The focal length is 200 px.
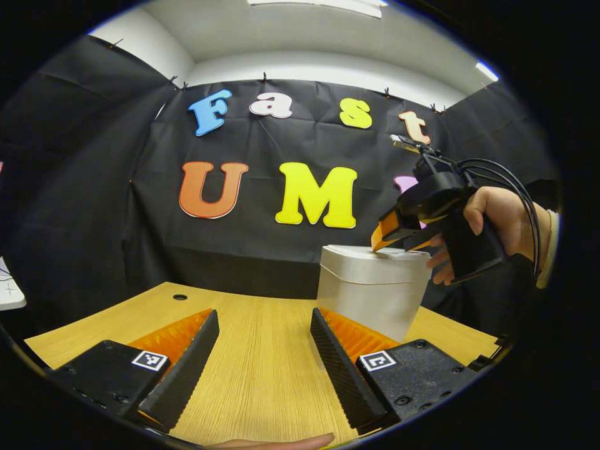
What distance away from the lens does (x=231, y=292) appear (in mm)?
708

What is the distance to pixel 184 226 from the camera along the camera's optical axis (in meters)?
0.70

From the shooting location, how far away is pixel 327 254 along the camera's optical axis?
0.38m

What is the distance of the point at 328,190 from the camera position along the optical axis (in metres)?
0.81

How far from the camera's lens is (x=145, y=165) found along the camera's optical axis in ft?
2.21

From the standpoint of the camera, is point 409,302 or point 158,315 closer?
point 409,302

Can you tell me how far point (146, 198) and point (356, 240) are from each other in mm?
915

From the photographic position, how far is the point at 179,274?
2.233ft

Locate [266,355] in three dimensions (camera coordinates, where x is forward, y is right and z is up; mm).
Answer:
(323, -56, -304)

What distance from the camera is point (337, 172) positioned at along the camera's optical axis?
0.82 metres

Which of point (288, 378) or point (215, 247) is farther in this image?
point (215, 247)

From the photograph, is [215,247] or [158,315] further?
[215,247]

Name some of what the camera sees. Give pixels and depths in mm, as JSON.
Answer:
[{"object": "desk", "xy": [260, 375], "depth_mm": 251}]

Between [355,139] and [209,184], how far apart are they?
712mm

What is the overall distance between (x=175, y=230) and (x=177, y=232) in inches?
0.42

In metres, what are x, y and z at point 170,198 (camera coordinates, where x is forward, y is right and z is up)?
(0.699, -0.530, 0.131)

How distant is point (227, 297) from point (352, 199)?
660mm

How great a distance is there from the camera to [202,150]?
0.76 metres
